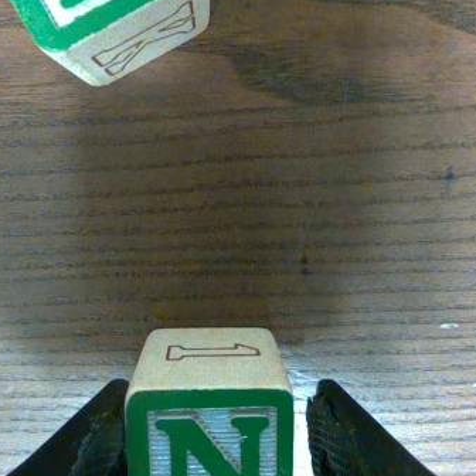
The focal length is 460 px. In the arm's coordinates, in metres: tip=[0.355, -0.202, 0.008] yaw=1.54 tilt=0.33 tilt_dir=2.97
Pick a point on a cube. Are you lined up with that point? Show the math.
Cube: pixel (208, 397)
Spot straight below the gripper: (212, 406)
Error right in the image ≈ -0.001 m
Error up in the image ≈ 0.011 m
Image right, in the arm's axes = (cos(yaw), sin(yaw)) = (cos(1.54), sin(1.54)) = (0.031, 1.000)
Image up, in the arm's axes = (-sin(yaw), cos(yaw)) = (-1.000, 0.031)
Move = error right × image right + error up × image up = -0.001 × (0.031, 1.000) + 0.011 × (-1.000, 0.031) = (-0.011, -0.001) m
Goal = tip + move = (0.355, -0.202) + (-0.011, -0.001) = (0.344, -0.203) m
Distance to move = √((-0.011)² + (-0.001)²) = 0.011 m
Lined up (within 0.02 m)? 0.011 < 0.02, so yes
